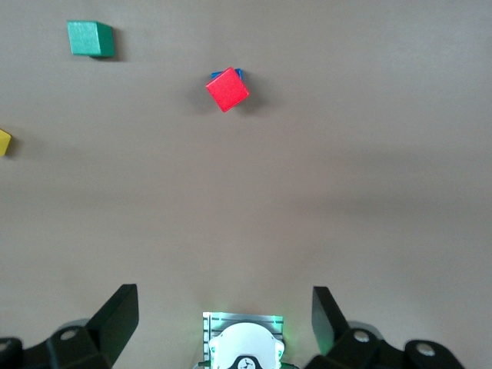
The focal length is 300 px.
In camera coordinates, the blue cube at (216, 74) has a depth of 487 mm.
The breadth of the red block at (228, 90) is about 49 mm.
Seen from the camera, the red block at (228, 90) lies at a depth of 449 mm.
